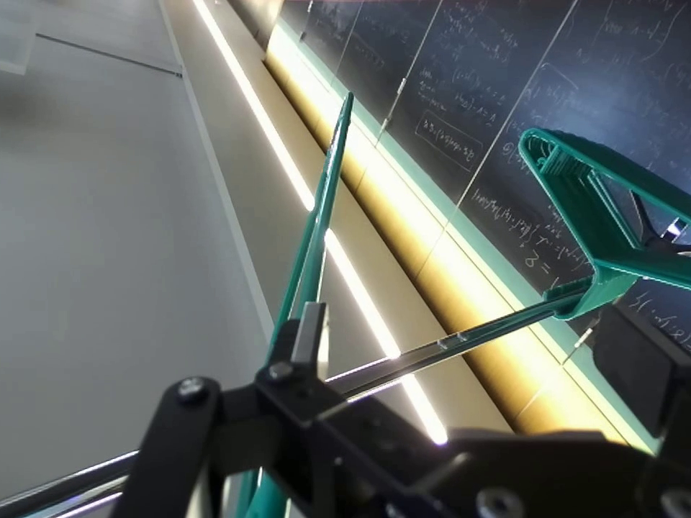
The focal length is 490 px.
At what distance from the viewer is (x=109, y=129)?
337.9 cm

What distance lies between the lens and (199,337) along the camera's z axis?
7.315 feet

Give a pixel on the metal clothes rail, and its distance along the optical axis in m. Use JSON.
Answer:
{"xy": [499, 326], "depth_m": 0.630}

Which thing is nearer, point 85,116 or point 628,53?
point 628,53

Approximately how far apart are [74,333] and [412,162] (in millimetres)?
2155

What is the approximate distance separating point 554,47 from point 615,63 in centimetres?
36.3

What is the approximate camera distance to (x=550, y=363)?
2.191 m

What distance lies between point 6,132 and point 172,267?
1367 mm

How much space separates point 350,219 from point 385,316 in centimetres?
99.3

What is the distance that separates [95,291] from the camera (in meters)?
2.208

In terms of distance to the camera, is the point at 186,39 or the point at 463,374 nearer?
the point at 463,374

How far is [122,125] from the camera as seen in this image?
3487mm

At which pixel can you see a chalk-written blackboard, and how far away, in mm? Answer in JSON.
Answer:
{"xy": [484, 72], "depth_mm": 2704}

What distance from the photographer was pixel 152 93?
4132mm

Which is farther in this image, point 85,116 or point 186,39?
point 186,39

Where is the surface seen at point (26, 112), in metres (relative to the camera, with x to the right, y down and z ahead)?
(-1.984, -0.913, 3.141)

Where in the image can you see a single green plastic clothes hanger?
(337, 158)

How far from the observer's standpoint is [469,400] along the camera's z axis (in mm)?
2368

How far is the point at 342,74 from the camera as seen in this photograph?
4.188m

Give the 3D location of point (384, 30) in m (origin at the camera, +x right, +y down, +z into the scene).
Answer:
(0.296, -1.702, 3.660)
